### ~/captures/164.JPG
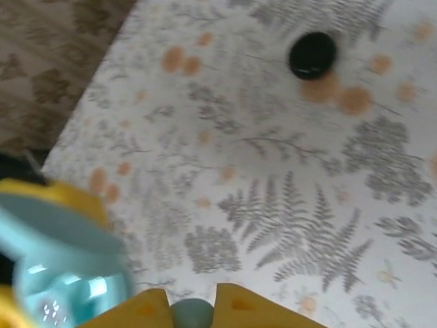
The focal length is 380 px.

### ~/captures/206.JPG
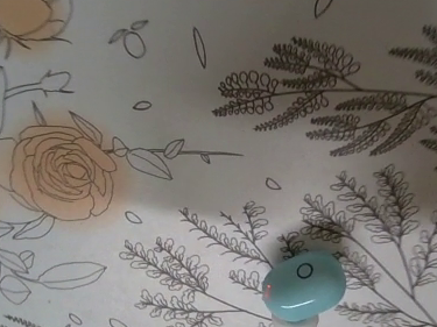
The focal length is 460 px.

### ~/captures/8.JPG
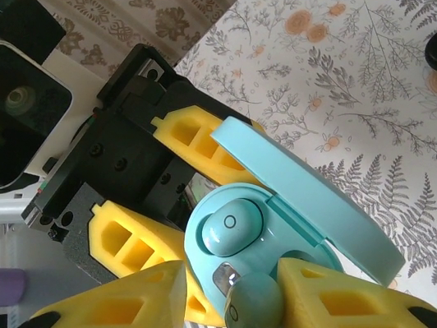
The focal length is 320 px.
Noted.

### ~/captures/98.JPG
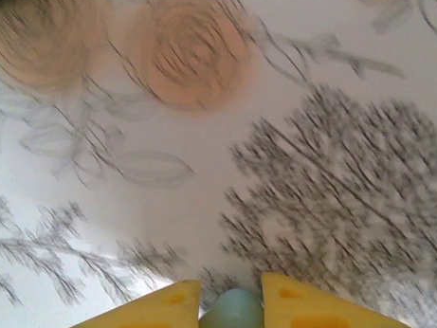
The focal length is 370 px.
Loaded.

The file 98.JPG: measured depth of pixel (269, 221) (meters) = 0.090
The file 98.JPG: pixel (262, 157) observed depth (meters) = 0.086
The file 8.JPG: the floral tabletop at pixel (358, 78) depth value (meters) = 0.368
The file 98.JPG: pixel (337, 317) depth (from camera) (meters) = 0.070
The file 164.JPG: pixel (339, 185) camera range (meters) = 0.357
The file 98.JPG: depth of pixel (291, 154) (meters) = 0.083
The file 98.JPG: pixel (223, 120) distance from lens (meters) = 0.086
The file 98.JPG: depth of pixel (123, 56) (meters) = 0.088
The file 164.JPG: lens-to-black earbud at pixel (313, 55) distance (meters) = 0.383
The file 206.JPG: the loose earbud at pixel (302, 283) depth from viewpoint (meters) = 0.107
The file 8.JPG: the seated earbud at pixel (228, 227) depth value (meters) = 0.102
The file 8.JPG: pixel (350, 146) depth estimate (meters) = 0.352
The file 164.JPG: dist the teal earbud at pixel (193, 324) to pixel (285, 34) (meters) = 0.400
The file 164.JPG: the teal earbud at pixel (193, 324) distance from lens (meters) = 0.079
